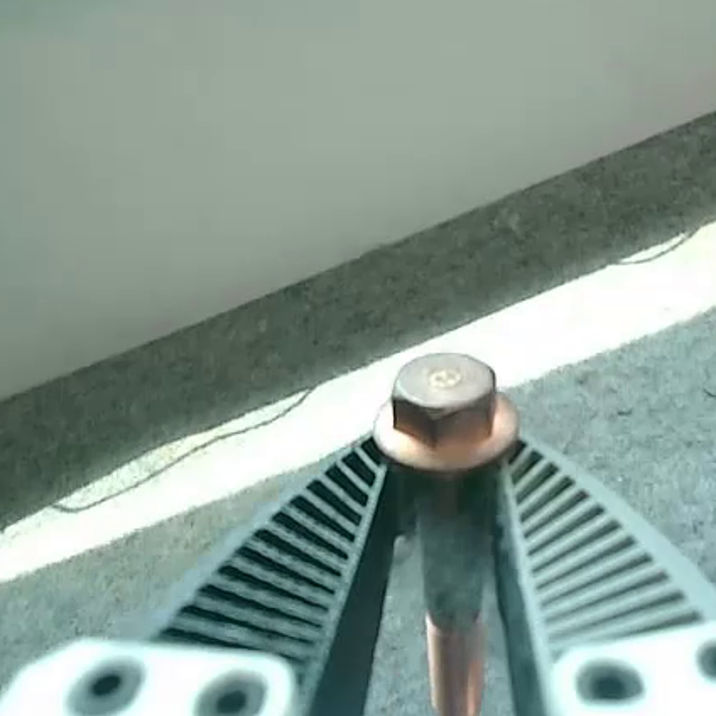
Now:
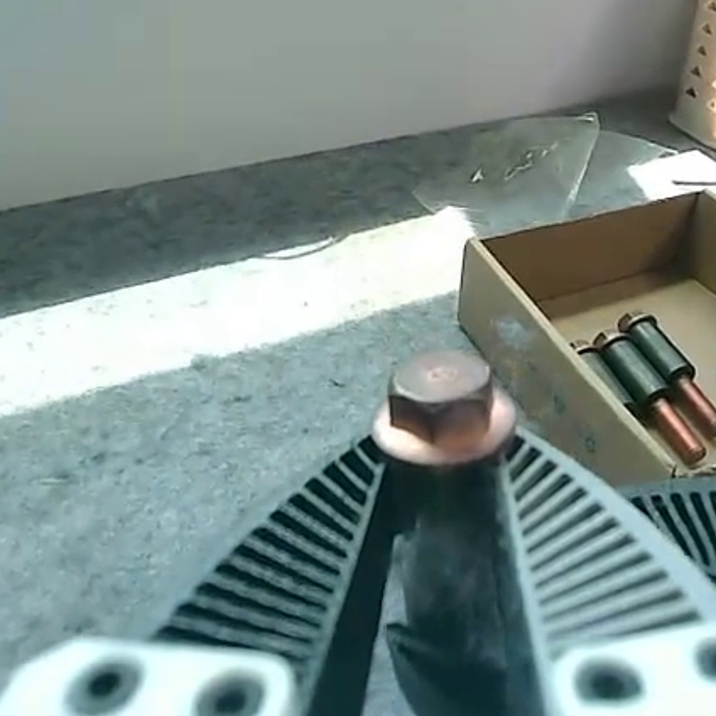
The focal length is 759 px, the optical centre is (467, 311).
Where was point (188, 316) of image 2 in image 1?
[563, 331]
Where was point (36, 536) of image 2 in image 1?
hidden
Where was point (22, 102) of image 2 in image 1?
[406, 153]
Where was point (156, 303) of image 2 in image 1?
[534, 319]
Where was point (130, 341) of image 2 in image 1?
[521, 359]
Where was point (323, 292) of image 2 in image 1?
[682, 296]
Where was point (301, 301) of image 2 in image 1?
[662, 307]
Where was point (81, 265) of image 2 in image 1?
[469, 288]
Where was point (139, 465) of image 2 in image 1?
hidden
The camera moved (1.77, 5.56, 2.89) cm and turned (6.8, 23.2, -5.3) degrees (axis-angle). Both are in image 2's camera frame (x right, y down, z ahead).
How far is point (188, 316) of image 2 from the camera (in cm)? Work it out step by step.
In image 1: (563, 331)
Lens distortion: small
With the camera's turn undone = (563, 331) rotated by (-6.8, -23.2, 5.3) degrees = (242, 420)
Disparity in y = 420 - 316 = 104 px
Pixels from centre = 420 - 311 = 109 px
Depth = (focal length * move down - pixels from centre * move ahead) / disparity = (759 * 5.56 - 109 * 2.89) / 104 = (4220.04 - 315.01) / 104 = 3905.03 / 104 = 37.5 cm
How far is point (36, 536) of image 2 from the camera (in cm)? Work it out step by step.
In image 1: hidden, so can't triangulate
Depth ~ 27.4 cm
